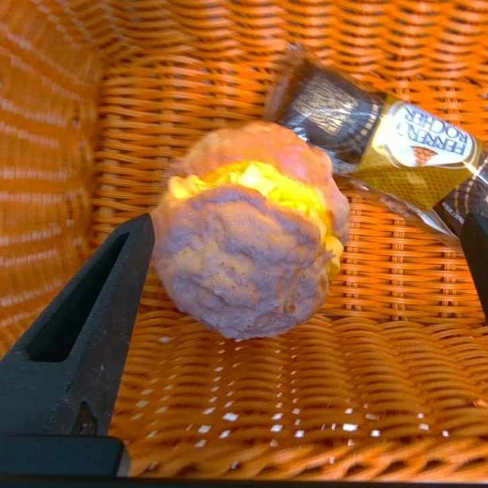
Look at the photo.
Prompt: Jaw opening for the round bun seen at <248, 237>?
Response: 7.2 centimeters

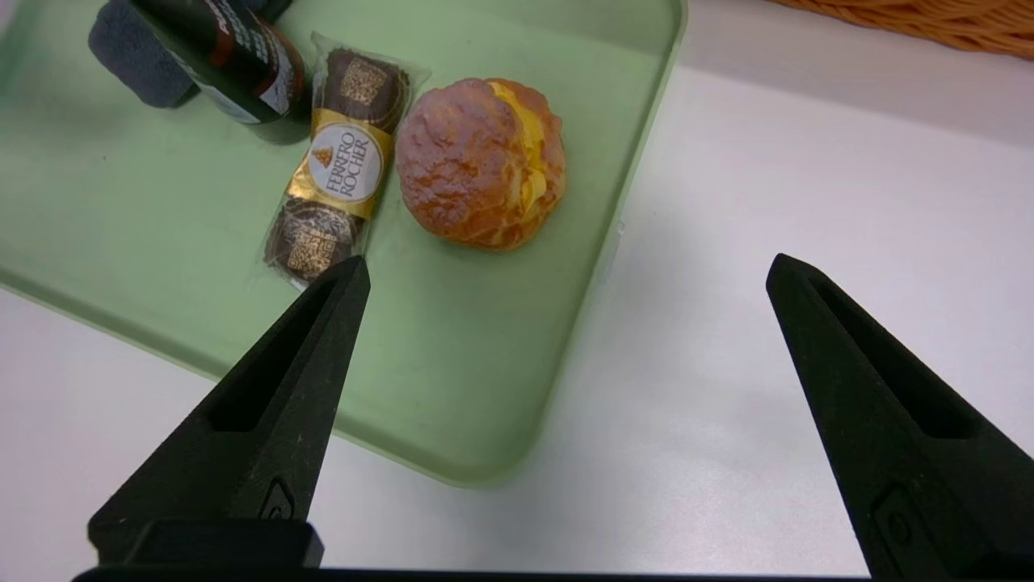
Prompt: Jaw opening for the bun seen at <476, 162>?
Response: 7.3 centimeters

